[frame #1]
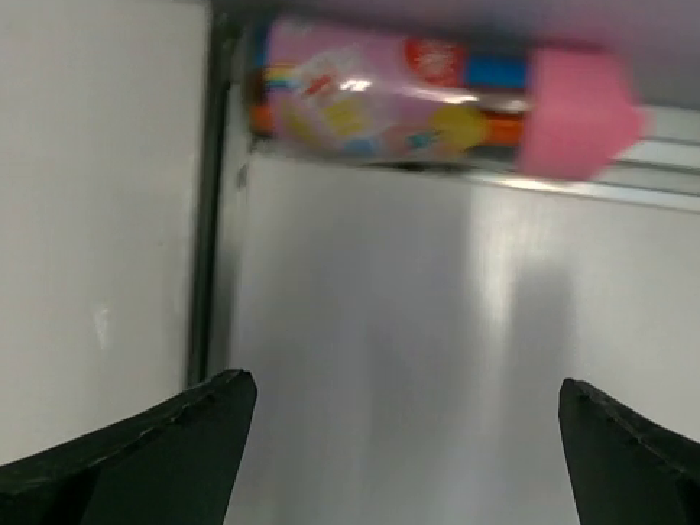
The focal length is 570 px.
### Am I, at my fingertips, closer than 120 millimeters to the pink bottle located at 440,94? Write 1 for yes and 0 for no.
1

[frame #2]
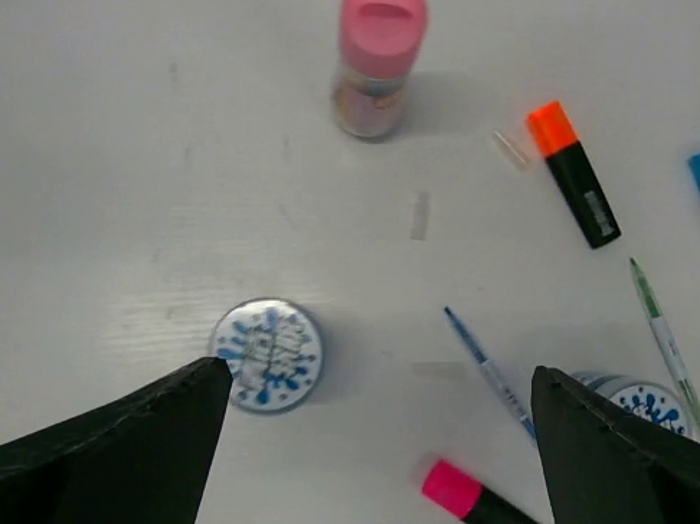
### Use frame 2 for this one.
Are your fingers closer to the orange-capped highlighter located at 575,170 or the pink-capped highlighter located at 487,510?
Go with the pink-capped highlighter.

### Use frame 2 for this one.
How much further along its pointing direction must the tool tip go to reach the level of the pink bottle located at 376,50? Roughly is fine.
Roughly 183 millimeters.

